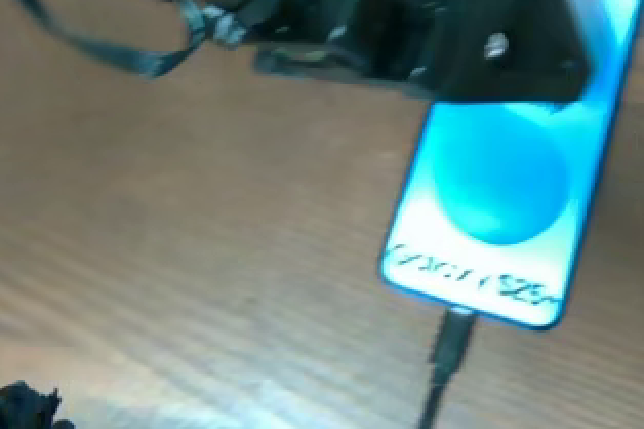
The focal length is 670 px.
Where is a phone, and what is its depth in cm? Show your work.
Location: (495, 208)
Opposite edges: (430, 111), (604, 159)
Span in the image = sqrt((604 - 430)**2 + (159 - 111)**2) = 180 px
True span ~ 7.3 cm
Depth = focal length * true span / span in the image = 670 * 7.3 / 180 = 27.2 cm
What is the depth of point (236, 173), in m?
0.300
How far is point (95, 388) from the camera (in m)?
0.284
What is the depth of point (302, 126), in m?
0.302
